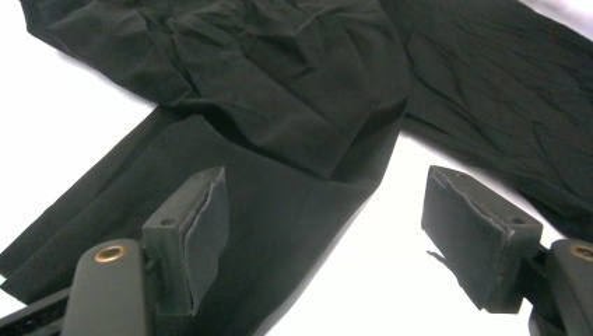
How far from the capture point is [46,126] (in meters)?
0.16

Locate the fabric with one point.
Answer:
(280,90)
